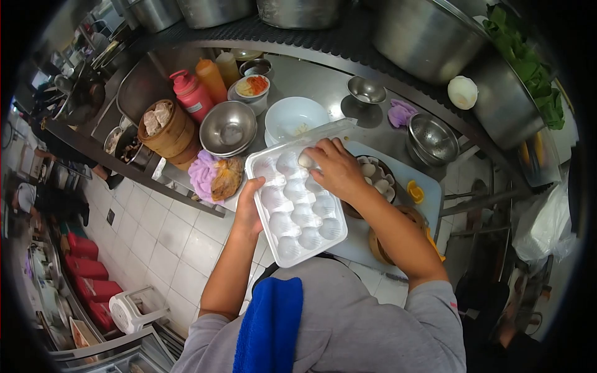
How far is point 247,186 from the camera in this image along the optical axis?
31.9 centimetres

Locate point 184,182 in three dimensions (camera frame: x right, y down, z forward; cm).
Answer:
(-35.9, -2.2, 56.9)

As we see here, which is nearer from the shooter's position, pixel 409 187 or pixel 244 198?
pixel 244 198

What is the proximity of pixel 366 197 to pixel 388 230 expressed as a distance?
0.225 ft

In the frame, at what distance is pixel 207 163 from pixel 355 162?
42.6 centimetres

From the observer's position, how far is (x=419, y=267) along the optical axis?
0.261 meters

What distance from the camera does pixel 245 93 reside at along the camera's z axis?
1.768ft

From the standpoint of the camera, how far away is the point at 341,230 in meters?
0.401

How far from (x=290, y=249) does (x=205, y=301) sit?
0.212m

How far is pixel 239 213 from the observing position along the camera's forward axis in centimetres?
32.9

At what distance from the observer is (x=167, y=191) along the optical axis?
677 mm

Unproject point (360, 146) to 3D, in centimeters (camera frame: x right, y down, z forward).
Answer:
(22.1, -13.8, 58.0)

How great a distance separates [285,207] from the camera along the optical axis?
0.365m

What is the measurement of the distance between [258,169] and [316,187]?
12.9 cm

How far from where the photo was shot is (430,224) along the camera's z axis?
18.94 inches

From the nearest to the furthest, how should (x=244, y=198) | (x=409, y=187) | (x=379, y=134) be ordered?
(x=244, y=198), (x=409, y=187), (x=379, y=134)

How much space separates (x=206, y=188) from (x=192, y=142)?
0.469ft

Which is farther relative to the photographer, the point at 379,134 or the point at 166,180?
the point at 166,180

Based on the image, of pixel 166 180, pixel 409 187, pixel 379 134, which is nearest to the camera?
pixel 409 187

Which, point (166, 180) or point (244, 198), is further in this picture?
point (166, 180)

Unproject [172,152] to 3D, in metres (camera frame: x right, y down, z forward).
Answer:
(-0.341, -0.103, 0.461)

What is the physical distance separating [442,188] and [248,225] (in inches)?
26.20

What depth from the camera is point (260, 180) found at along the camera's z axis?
324 mm
